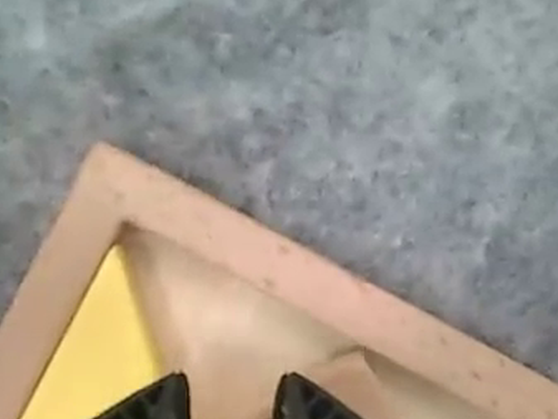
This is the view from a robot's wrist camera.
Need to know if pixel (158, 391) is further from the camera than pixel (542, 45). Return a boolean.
False

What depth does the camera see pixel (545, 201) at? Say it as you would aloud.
Fourteen centimetres

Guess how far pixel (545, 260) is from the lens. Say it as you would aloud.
Fourteen centimetres

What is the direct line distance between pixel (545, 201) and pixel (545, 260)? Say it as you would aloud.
One centimetre

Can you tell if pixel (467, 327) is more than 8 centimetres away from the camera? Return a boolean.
True

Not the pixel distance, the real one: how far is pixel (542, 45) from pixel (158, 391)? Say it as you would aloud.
Nine centimetres

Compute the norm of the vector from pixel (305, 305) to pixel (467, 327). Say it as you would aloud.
Three centimetres

